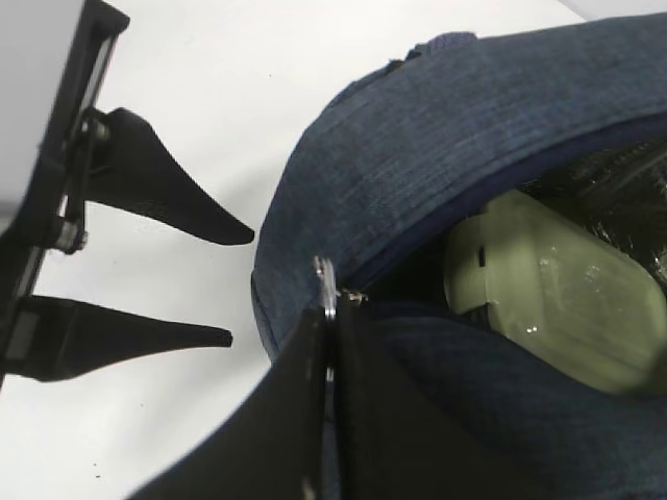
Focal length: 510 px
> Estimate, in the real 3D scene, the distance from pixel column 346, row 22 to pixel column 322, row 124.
About 13.5 inches.
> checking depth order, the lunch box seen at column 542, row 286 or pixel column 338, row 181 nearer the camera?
Pixel column 338, row 181.
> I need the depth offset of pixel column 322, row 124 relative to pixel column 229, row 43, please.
About -11.2 inches.
